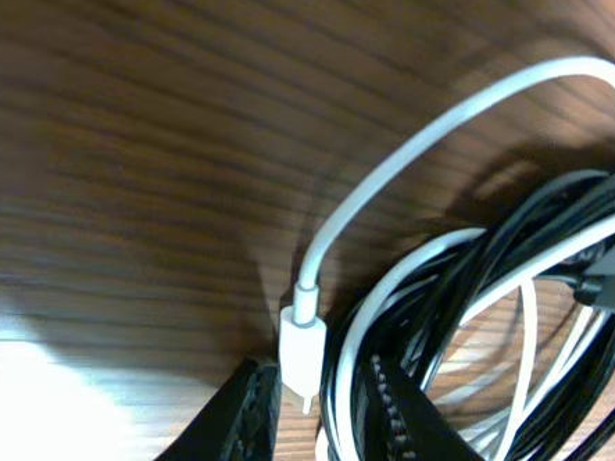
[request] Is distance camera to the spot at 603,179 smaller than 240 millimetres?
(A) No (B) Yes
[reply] (B)
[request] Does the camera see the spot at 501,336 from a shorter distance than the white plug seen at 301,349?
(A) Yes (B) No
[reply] (B)
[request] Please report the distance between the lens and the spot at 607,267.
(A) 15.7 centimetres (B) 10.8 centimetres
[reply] (B)
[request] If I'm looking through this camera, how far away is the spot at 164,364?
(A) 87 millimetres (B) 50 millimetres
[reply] (A)
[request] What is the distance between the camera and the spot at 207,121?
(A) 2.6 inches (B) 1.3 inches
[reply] (A)
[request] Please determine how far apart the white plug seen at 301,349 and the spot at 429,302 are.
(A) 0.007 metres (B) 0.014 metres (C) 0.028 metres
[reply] (C)
